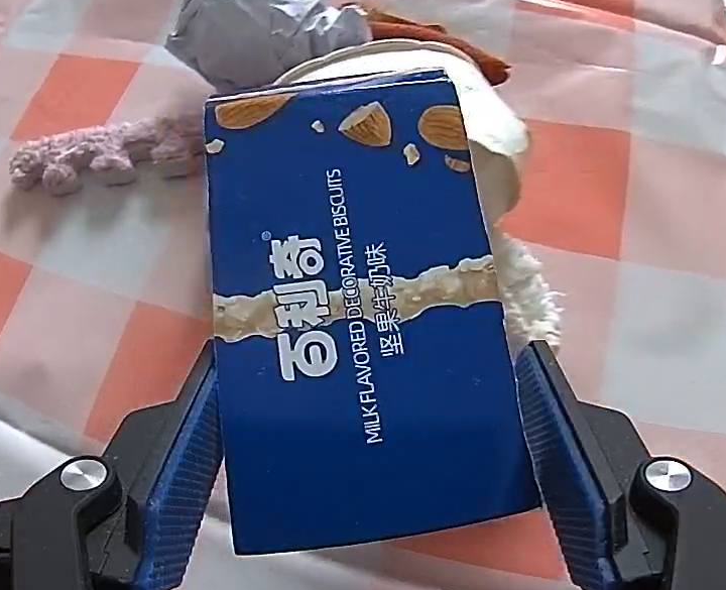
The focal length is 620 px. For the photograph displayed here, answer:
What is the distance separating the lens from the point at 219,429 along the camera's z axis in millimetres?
107

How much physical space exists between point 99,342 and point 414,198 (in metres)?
0.155

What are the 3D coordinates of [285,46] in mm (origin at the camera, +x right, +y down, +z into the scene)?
(-29, -92, 217)

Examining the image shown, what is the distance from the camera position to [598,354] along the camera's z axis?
197 mm

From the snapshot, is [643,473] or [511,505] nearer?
[643,473]

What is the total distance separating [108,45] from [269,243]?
0.771 ft

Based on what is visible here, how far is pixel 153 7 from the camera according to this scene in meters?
0.285

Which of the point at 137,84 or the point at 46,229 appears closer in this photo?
the point at 46,229

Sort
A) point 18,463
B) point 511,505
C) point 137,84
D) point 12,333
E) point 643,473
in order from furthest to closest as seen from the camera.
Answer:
point 137,84
point 12,333
point 18,463
point 511,505
point 643,473

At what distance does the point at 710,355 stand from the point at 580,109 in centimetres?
11.1

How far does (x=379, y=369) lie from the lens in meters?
0.108

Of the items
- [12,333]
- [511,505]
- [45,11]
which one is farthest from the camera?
[45,11]

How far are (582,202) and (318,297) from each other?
0.143 metres

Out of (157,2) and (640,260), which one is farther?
(157,2)

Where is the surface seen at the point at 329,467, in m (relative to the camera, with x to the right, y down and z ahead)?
(-0.006, 0.030, 0.104)

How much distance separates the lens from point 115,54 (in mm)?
280

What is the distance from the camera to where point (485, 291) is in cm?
11.1

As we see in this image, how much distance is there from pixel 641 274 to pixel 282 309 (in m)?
0.147

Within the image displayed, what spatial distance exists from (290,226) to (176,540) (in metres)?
0.061

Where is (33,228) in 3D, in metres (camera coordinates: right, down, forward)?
(-0.145, -0.025, 0.245)

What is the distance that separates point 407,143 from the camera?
120mm

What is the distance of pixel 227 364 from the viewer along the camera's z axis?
0.109 metres

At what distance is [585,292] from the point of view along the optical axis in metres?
0.206
